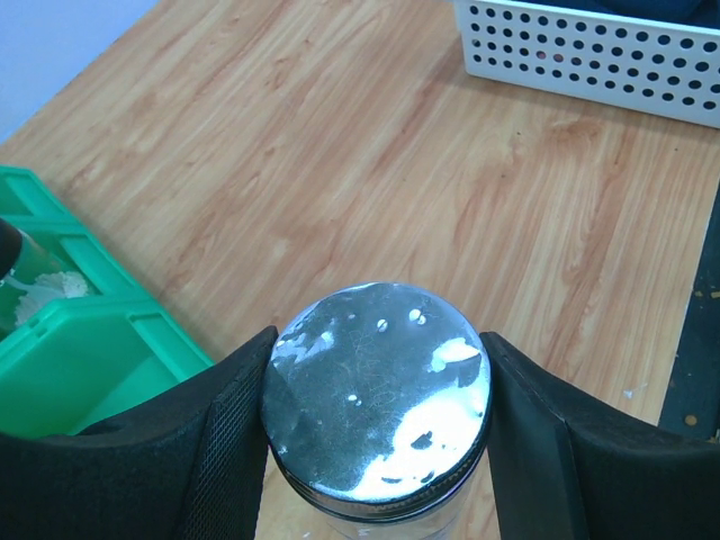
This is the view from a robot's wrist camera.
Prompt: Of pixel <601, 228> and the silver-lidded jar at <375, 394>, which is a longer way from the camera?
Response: pixel <601, 228>

